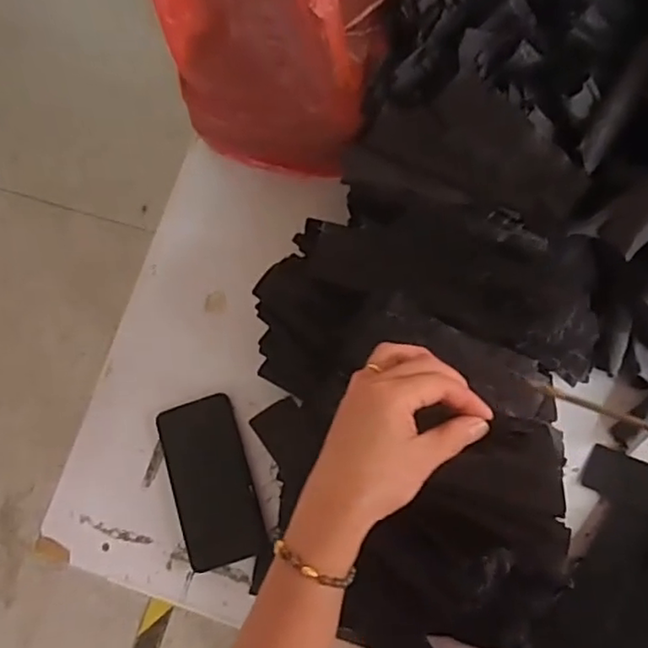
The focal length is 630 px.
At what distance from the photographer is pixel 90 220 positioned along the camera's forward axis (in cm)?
174.8

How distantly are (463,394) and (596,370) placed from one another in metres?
0.263

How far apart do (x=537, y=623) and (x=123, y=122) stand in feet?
5.772

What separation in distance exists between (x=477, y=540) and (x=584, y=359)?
19.6 cm

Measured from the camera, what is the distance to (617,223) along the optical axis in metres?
0.546

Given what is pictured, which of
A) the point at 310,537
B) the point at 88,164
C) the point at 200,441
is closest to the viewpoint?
the point at 310,537

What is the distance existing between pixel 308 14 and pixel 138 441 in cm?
43.4

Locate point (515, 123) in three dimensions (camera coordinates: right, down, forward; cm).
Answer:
(17.2, -17.5, 56.6)

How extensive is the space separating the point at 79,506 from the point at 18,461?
952 millimetres

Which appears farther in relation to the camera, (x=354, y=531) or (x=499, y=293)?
(x=499, y=293)

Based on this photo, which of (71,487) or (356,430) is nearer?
(356,430)

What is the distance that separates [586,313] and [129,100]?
1679mm

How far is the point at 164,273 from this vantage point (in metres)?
0.704

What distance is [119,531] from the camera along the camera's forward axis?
64.5 cm

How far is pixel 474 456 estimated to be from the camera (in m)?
0.509

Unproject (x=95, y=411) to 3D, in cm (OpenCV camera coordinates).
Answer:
(-23.9, 9.6, 68.4)

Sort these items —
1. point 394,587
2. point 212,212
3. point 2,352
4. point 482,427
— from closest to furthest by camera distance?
1. point 482,427
2. point 394,587
3. point 212,212
4. point 2,352

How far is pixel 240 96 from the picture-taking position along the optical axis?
2.011 feet

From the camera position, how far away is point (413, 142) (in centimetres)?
54.8

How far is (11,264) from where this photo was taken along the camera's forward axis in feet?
5.641

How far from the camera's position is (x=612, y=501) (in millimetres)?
574

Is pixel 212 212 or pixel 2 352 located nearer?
pixel 212 212

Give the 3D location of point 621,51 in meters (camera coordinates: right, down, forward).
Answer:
(0.275, -0.248, 0.584)
